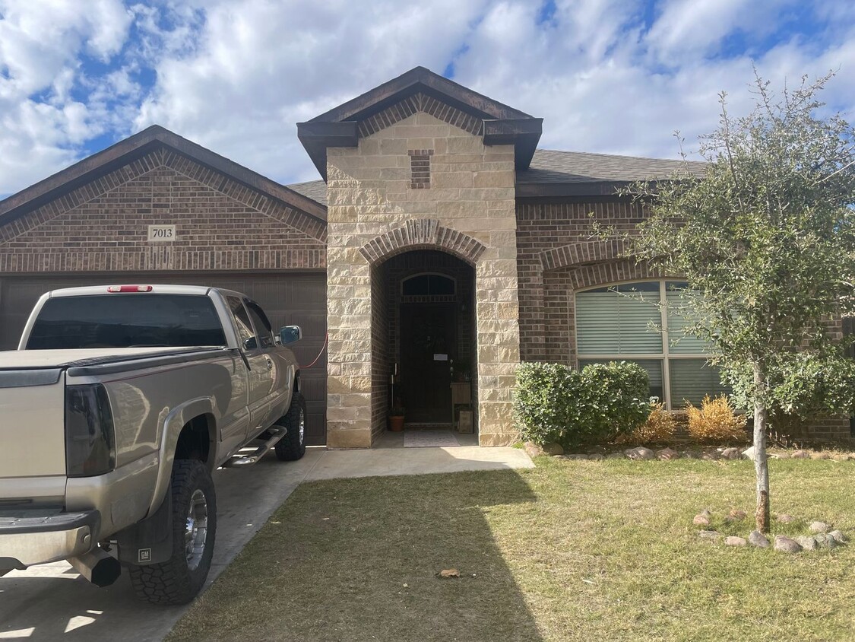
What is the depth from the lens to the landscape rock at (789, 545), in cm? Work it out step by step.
Edges: (774, 542), (802, 547)
Physical span across the line of sight ~ 20.2 cm
Span in pixels = sqrt((802 - 774)**2 + (547 - 542)**2) = 28 px
Focal length ~ 600 px
Depth = focal length * physical span / span in pixels = 600 * 20.2 / 28 = 432.9 cm
